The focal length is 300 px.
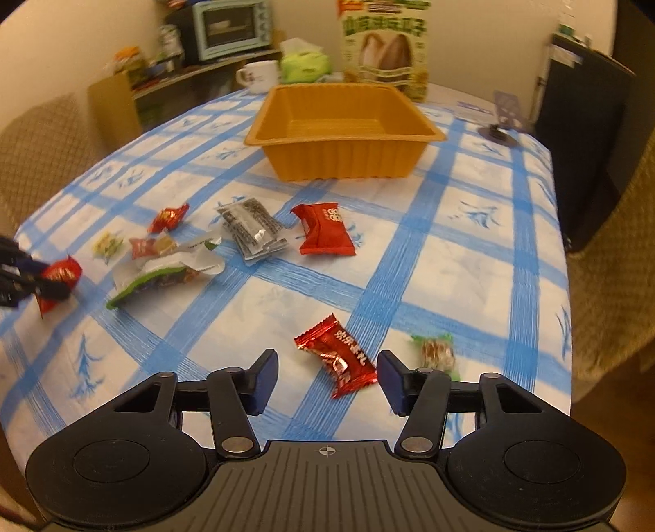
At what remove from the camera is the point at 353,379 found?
0.590ft

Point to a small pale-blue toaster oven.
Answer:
[231,27]

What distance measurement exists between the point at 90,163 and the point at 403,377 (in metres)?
1.301

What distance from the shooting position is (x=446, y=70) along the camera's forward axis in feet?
3.216

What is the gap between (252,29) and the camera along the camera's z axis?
1.097 meters

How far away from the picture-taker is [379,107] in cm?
47.1

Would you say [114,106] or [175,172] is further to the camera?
[114,106]

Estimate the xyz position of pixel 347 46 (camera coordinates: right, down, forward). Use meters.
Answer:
(0.043, -0.500, 0.505)

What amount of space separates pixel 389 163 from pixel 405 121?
0.373 feet

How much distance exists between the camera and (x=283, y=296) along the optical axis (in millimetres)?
233

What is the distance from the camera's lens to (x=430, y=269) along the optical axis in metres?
0.249

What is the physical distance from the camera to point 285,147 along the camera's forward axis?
29.5cm

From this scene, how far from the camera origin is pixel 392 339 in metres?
0.207

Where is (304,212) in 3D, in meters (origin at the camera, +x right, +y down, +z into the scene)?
(-0.020, -0.063, 0.268)

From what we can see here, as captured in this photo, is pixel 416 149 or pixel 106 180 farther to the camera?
pixel 106 180

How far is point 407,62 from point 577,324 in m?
0.732

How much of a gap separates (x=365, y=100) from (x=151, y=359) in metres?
0.507

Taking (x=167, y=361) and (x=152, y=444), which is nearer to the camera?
(x=152, y=444)
